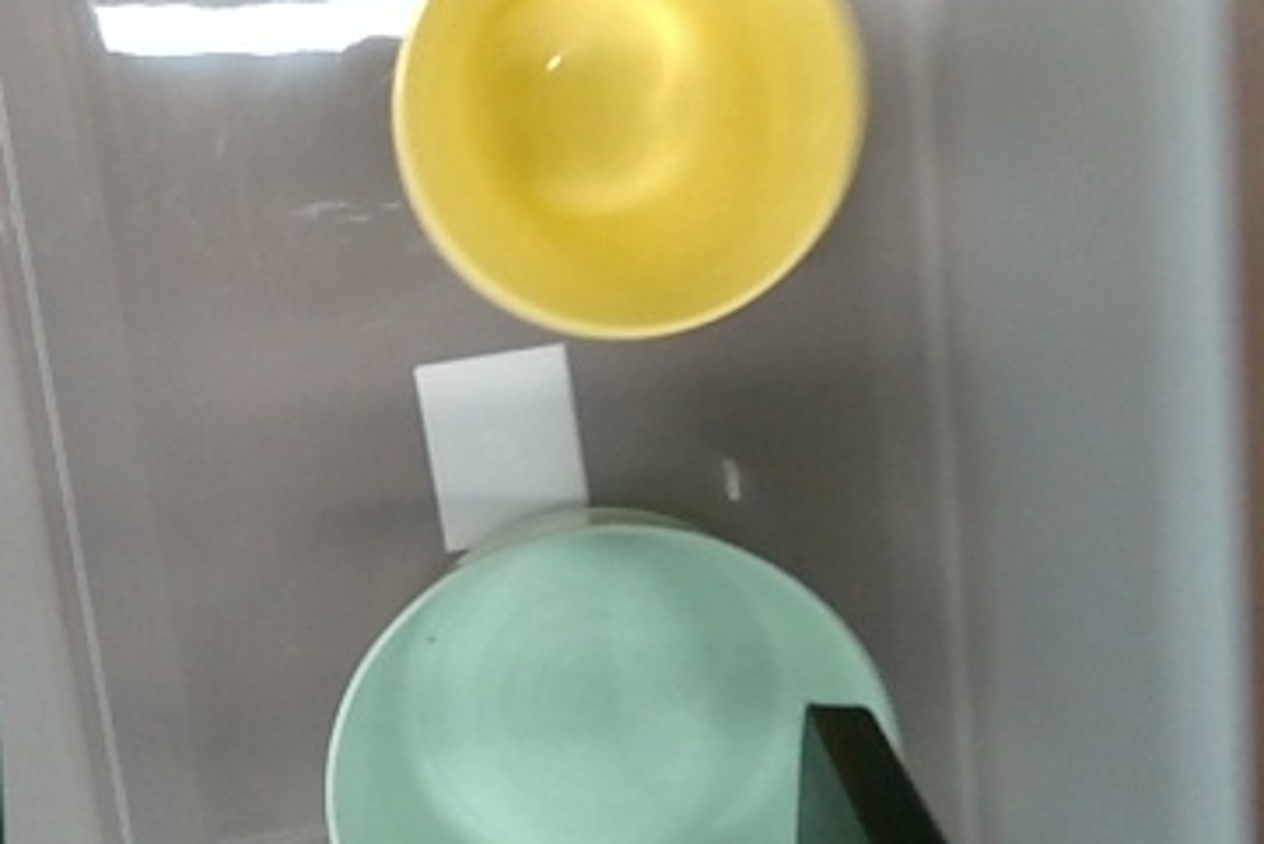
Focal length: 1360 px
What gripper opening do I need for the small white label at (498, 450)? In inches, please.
1.4 inches

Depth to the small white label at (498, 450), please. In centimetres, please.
32.1 centimetres

